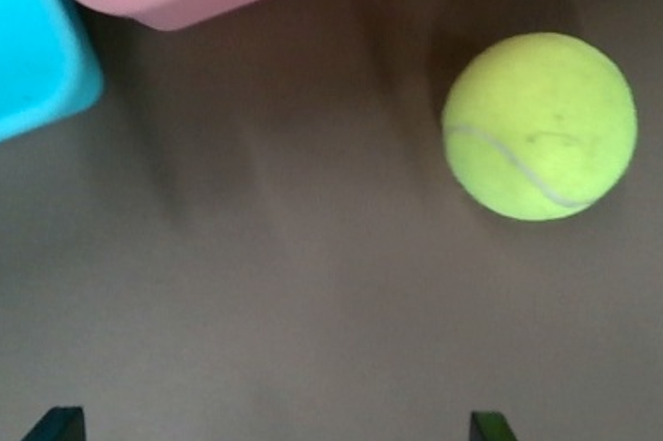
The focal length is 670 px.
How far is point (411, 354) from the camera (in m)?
0.273
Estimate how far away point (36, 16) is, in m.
0.241
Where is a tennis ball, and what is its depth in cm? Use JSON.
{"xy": [538, 115], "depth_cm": 21.5}
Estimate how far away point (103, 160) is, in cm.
24.8
